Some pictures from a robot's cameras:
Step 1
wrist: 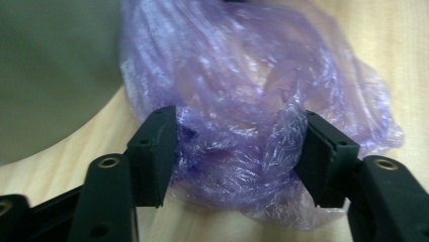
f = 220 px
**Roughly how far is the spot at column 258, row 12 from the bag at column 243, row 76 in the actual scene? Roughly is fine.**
~5 centimetres

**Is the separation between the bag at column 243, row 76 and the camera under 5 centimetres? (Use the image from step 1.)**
No

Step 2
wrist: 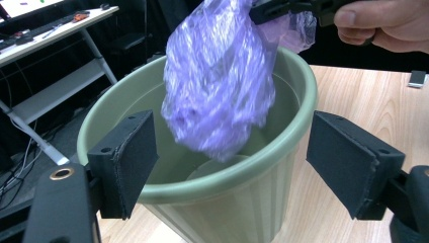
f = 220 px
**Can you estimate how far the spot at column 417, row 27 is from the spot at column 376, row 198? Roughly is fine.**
~19 centimetres

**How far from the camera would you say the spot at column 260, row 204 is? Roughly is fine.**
~18 centimetres

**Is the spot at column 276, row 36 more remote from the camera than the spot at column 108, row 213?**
Yes

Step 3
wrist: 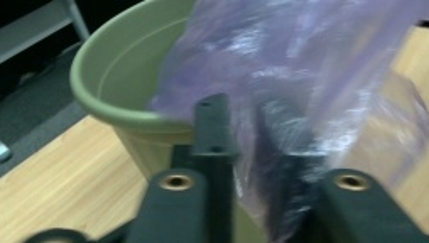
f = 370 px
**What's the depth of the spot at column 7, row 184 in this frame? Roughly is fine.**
~50 centimetres

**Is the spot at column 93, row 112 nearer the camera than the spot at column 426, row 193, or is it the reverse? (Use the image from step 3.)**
The spot at column 93, row 112

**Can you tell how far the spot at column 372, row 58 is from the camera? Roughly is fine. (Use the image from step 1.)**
~13 centimetres

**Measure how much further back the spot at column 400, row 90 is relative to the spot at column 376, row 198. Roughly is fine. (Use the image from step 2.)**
~35 centimetres

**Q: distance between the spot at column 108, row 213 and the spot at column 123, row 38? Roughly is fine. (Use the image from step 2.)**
~221 centimetres

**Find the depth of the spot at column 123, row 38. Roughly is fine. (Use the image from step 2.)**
~198 centimetres

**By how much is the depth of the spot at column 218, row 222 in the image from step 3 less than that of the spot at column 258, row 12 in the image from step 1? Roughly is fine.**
5 centimetres

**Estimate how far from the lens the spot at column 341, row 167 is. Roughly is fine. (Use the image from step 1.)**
~7 centimetres

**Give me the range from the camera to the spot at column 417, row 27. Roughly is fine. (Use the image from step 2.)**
~18 centimetres

